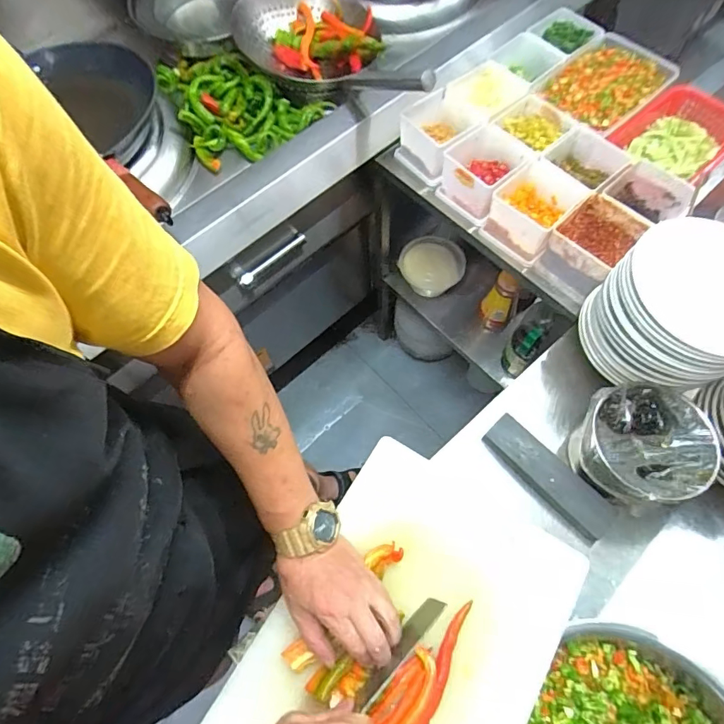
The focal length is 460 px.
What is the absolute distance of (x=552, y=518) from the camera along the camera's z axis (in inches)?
25.78

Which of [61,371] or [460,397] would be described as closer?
[61,371]

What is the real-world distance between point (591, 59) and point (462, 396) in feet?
3.158

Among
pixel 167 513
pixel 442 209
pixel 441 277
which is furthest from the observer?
pixel 441 277

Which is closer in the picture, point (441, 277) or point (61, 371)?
point (61, 371)

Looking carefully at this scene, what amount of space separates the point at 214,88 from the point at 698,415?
0.960 meters

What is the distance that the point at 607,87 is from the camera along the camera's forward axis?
82.0 cm

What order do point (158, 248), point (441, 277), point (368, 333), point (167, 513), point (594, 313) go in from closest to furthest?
point (158, 248) → point (167, 513) → point (594, 313) → point (441, 277) → point (368, 333)

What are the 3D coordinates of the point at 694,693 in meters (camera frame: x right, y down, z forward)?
(0.378, 0.377, 0.520)

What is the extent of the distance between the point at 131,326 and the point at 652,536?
68.4 cm

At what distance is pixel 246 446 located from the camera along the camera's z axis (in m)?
0.454

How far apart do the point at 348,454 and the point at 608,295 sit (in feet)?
3.716

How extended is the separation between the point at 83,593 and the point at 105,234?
224 millimetres

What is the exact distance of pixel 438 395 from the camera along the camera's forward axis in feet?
5.091

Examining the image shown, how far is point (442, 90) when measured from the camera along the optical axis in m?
0.831

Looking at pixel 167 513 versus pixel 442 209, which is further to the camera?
pixel 442 209

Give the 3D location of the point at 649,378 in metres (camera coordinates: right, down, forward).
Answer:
(0.394, 0.022, 0.629)

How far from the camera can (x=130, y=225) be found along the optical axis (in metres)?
0.297

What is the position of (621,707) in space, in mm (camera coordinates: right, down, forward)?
(276, 368, 487)

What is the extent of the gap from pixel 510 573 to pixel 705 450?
0.296 meters

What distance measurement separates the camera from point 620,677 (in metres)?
0.517

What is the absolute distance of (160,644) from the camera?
0.427 meters

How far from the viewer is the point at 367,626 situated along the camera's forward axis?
448 millimetres
